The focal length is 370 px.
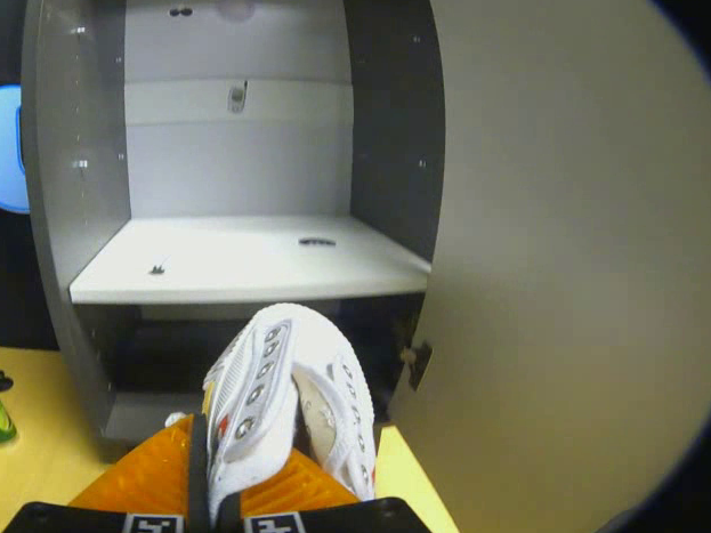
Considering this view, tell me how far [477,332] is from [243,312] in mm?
392

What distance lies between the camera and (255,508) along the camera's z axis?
0.252 ft

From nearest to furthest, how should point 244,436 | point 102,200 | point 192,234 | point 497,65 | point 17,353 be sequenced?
point 244,436 < point 497,65 < point 102,200 < point 192,234 < point 17,353

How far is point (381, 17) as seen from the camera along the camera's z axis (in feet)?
1.233

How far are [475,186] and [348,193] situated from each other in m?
0.313

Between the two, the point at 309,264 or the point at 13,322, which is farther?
the point at 13,322

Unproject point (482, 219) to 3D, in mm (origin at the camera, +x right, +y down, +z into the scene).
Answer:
(101, -39, 279)

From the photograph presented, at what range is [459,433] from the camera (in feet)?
0.943

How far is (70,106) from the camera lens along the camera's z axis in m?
0.221

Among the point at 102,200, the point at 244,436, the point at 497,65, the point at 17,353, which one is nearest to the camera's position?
the point at 244,436

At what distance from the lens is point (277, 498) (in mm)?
83

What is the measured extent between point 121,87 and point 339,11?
0.356 metres

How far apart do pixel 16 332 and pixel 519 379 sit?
0.812 m

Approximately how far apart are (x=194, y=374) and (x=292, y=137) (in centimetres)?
39.5

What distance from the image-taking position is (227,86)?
44.2 centimetres

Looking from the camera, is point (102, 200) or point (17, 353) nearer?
point (102, 200)

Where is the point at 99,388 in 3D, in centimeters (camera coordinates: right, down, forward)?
(-24.4, 14.8, 29.2)

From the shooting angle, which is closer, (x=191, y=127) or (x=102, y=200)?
(x=102, y=200)

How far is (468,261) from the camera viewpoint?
0.296 meters

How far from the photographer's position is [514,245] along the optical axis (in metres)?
0.249

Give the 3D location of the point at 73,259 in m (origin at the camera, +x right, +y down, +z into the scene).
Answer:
(-0.229, -0.006, 0.244)

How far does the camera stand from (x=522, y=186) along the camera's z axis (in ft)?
0.773

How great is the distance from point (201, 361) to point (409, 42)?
510mm
